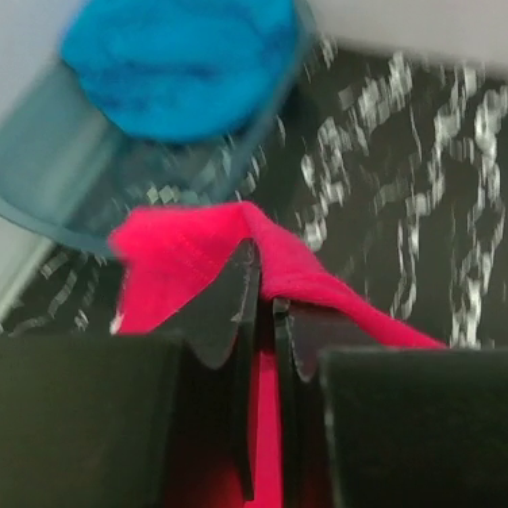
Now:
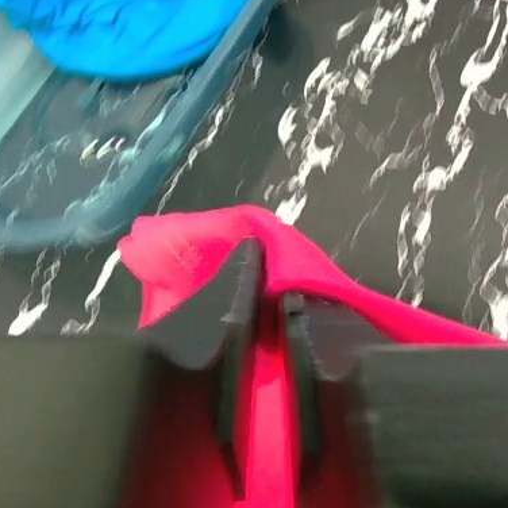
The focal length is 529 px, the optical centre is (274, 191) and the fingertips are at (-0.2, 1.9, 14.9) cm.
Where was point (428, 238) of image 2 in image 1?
[418, 250]
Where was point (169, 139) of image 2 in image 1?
[219, 185]
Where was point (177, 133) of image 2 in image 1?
[225, 180]
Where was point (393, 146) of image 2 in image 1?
[386, 180]
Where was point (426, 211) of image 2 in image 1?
[415, 229]
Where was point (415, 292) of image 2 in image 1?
[411, 287]
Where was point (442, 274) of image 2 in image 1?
[431, 273]
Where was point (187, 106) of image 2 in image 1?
[230, 160]
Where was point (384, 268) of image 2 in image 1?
[390, 271]
